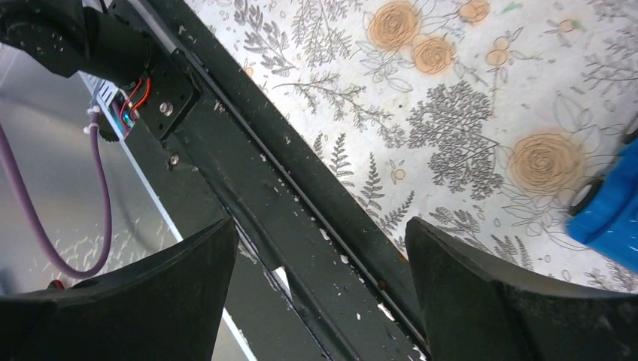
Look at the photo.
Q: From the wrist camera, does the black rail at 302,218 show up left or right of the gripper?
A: left
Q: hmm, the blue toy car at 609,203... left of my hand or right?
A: right
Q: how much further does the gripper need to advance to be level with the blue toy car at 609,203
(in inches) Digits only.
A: 0.6
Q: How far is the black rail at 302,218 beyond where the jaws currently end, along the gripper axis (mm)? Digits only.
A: 70
